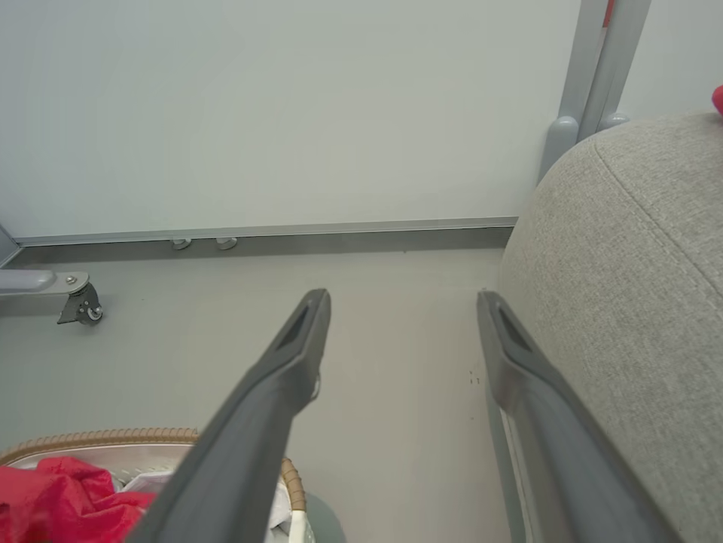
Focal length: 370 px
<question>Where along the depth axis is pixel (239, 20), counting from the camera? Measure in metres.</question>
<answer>Looks like 0.434m.</answer>
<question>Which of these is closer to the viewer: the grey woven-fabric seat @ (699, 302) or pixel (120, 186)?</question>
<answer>That would be the grey woven-fabric seat @ (699, 302).</answer>
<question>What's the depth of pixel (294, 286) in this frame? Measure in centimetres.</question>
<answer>Approximately 62.7cm.</answer>
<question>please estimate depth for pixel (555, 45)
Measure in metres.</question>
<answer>Close to 0.416m.</answer>
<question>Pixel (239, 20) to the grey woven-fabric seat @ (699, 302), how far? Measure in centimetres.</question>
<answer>Looks like 50.9cm.</answer>
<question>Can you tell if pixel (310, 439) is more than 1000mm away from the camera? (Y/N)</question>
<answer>N.</answer>
